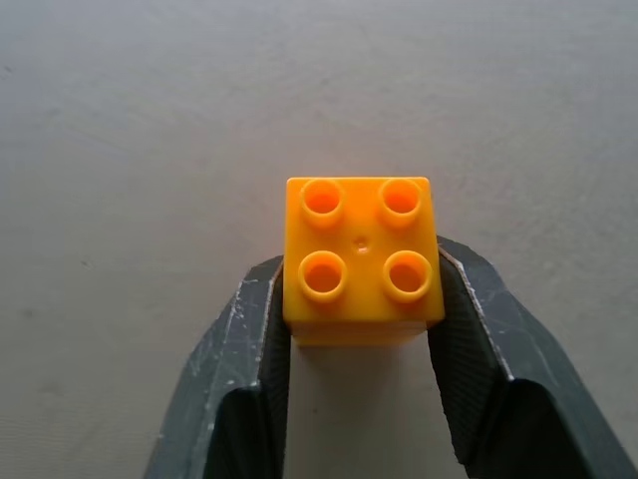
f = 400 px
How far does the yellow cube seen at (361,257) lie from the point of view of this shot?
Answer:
About 8.2cm.
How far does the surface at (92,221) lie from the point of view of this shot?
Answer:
About 11.7cm.
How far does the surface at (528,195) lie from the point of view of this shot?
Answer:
About 12.0cm.
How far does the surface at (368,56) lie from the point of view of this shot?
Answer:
About 14.2cm.
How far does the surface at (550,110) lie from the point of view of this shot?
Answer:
About 13.1cm.
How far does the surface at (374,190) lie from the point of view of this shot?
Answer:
About 8.6cm.
